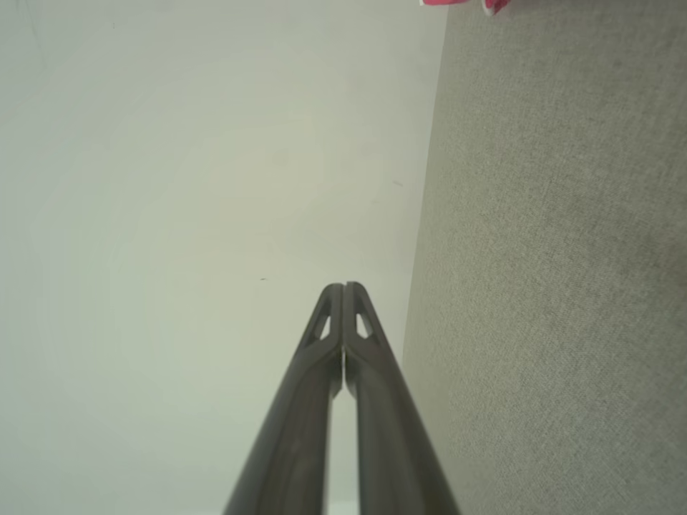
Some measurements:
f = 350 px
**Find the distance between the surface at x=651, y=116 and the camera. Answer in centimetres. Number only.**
14.0

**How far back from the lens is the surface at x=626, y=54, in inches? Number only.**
6.0

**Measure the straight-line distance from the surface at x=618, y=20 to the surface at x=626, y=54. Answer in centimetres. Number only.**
1.9

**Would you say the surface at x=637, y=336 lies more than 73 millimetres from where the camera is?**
yes

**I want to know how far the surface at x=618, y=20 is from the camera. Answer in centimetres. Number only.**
15.7

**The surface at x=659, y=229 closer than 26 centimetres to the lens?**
yes

